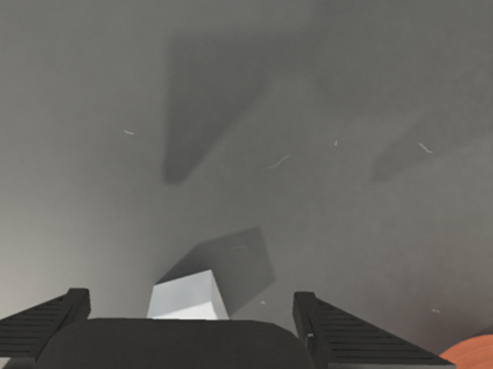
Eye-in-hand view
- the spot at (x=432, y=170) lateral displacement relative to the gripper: 104mm right
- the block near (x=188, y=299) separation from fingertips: 27mm
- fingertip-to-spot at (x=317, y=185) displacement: 54mm right, 32mm up, 46mm forward
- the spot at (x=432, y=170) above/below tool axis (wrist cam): 39mm up
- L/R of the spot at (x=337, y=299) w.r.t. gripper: Right
